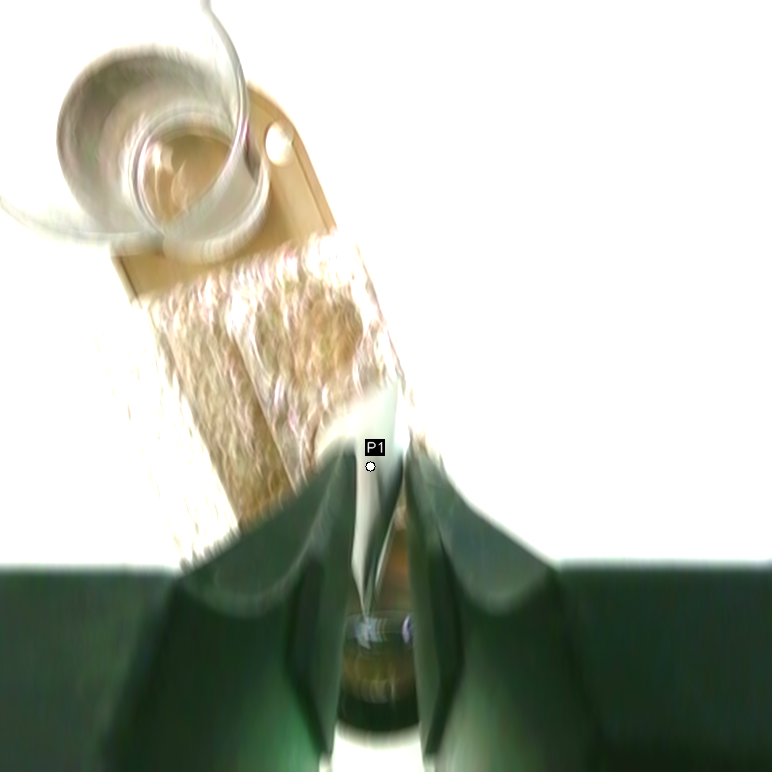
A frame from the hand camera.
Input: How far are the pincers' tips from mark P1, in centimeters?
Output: 1.7cm
